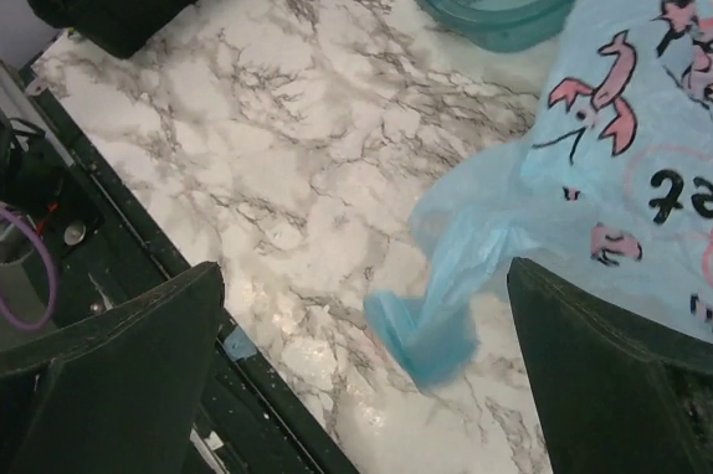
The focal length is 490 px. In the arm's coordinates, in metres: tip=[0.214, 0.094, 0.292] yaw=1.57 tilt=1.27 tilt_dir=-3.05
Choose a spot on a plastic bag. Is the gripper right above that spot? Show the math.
Plastic bag: pixel (642, 175)
Spot straight below the gripper: (475, 352)
Error right in the picture: about 0.115 m
Error up in the picture: about 0.076 m
Picture right, in the arm's axes = (cos(yaw), sin(yaw)) = (cos(1.57), sin(1.57)) = (0.001, 1.000)
Picture up, in the arm's axes = (-sin(yaw), cos(yaw)) = (-1.000, 0.001)
Move = error right * picture right + error up * picture up = 0.115 * (0.001, 1.000) + 0.076 * (-1.000, 0.001) = (-0.076, 0.115) m
New position = tip + move = (0.214, 0.094) + (-0.076, 0.115) = (0.138, 0.209) m
Distance to move = sqrt((-0.076)^2 + 0.115^2) = 0.138 m
Lined up (within 0.02 m)? 0.138 >= 0.02, so no
